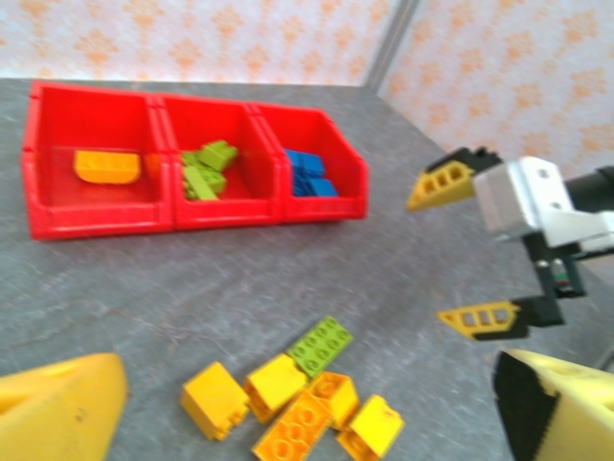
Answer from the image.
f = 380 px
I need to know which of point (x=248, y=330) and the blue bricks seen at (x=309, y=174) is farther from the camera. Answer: The blue bricks seen at (x=309, y=174).
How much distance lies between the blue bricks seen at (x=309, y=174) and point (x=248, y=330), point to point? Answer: Approx. 25 centimetres.
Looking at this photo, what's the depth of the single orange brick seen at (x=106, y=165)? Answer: Approx. 41 centimetres.
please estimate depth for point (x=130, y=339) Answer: Approx. 32 centimetres.
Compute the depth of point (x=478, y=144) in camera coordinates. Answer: Approx. 80 centimetres.
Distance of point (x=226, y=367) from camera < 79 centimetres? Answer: Yes.
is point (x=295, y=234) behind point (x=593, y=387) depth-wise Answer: Yes.
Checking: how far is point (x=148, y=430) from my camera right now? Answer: Approx. 27 centimetres.
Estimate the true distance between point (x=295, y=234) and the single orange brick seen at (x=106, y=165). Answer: Approx. 23 centimetres.
